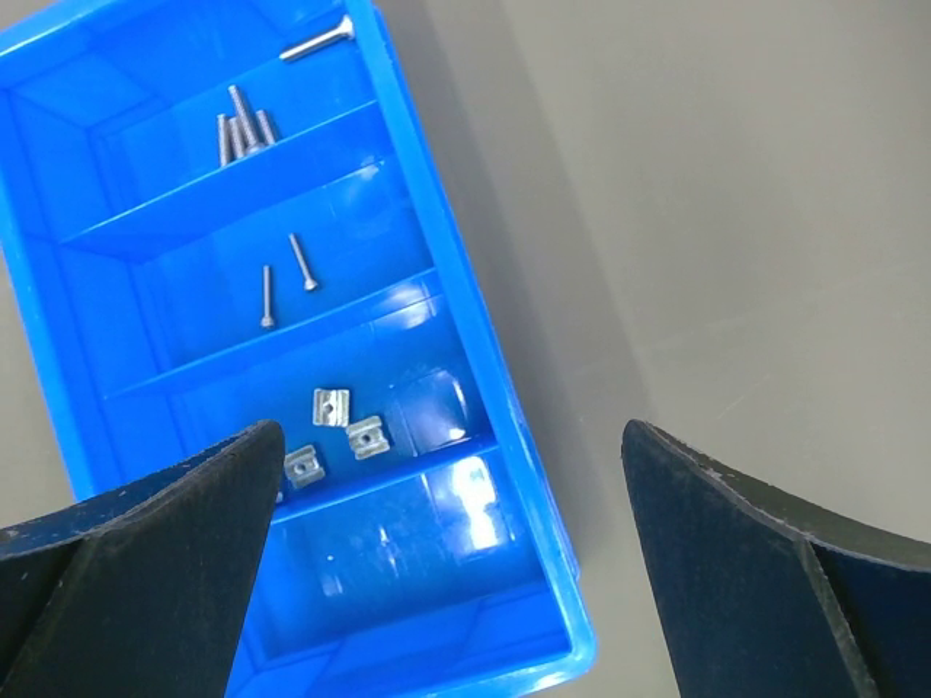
The distance from the gripper fingertips to the bright blue rectangular plastic tray located at (418, 575) is what?
a: 27.0 centimetres
b: 19.0 centimetres
b
my fingertips and the screw located at (309, 50), less than 18 centimetres apart?
a: Yes
b: No
b
